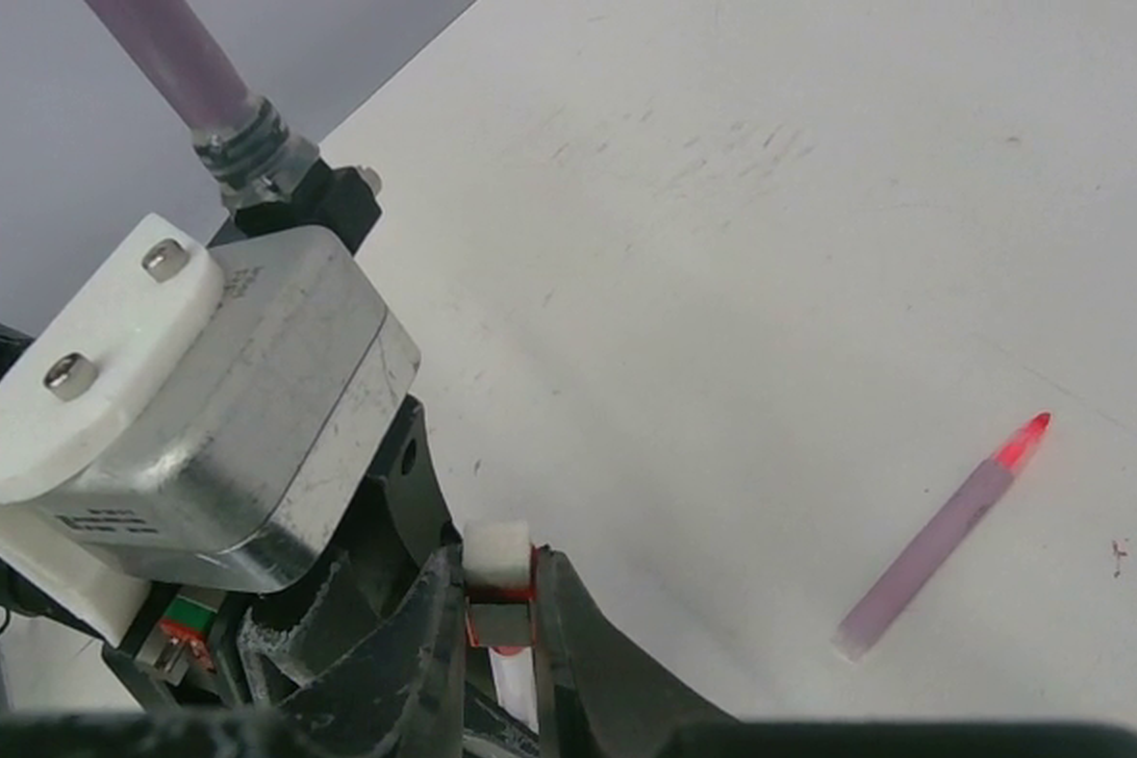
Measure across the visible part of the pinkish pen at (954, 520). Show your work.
True span ≈ 10.6 cm
Opposite edges: (842, 651), (1048, 413)
Span in pixels = √((1048 − 842)² + (651 − 413)²) = 315 px
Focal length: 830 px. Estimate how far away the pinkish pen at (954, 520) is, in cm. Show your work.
Depth = focal length × true span / span in pixels = 830 × 10.6 / 315 = 27.9 cm
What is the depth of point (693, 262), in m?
0.372
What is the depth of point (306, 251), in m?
0.102
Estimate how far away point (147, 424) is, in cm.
9.1
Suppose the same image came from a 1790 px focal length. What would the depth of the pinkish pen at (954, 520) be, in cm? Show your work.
Depth = focal length × true span / span in pixels = 1790 × 10.6 / 315 = 60.2 cm
